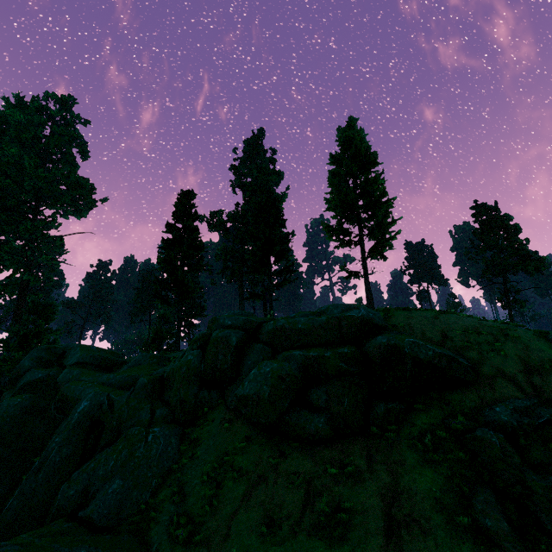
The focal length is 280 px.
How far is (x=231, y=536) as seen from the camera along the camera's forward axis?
25.3 ft

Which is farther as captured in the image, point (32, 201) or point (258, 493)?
point (32, 201)

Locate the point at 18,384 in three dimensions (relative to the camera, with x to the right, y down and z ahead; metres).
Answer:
(-16.86, 7.09, 18.08)

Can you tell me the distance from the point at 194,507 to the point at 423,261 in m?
73.1

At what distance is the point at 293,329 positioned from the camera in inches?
488

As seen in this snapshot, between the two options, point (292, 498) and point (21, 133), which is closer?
point (292, 498)

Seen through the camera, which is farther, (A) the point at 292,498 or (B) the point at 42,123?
(B) the point at 42,123

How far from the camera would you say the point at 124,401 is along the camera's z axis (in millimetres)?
13914

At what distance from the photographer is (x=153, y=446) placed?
1140 cm

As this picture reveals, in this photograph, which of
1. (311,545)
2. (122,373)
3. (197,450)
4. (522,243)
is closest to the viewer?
(311,545)

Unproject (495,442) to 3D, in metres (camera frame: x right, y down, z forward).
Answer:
(5.47, 4.14, 6.88)

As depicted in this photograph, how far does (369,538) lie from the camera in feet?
21.1

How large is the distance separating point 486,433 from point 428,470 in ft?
5.83

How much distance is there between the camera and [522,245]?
38750mm

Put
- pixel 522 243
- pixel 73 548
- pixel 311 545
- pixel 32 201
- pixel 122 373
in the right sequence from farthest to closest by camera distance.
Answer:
pixel 32 201 > pixel 522 243 > pixel 122 373 > pixel 73 548 > pixel 311 545

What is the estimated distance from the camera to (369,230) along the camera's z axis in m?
18.3

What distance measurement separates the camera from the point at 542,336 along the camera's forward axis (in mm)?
11312

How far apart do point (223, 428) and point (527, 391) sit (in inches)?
407

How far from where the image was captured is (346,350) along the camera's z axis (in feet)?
30.5

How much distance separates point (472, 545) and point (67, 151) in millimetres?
70291

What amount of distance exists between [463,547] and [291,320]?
28.1 feet

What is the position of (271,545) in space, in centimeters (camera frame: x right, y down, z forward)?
(-12, 691, 708)

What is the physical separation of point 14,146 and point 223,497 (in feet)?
217
